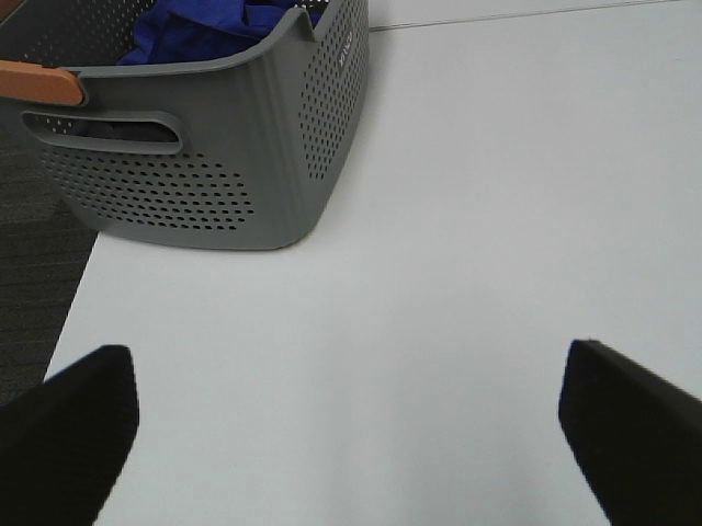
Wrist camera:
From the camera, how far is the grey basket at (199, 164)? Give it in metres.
0.391 m
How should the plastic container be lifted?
Hold it securely by its handles.
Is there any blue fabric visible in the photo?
Yes, there is some blue fabric.
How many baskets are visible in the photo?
There is one basket.
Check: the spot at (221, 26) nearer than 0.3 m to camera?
No
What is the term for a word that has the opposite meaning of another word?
An antonym.
